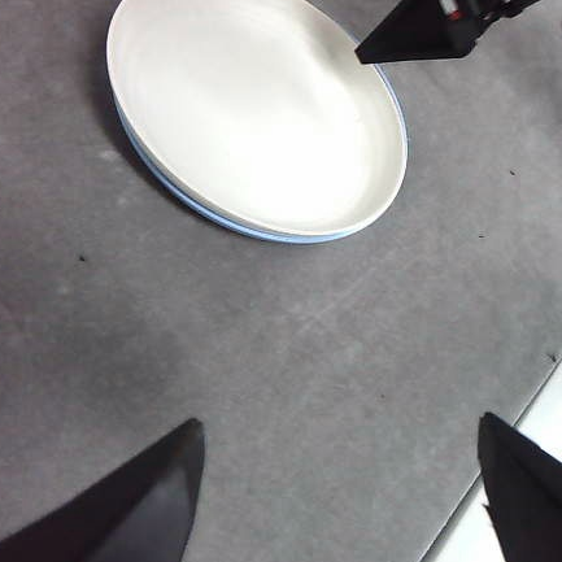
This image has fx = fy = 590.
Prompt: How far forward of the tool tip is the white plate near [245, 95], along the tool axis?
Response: 0.320 meters.

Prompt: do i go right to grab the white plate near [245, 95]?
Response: No.

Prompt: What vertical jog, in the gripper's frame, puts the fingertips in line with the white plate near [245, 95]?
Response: 0.055 meters up.

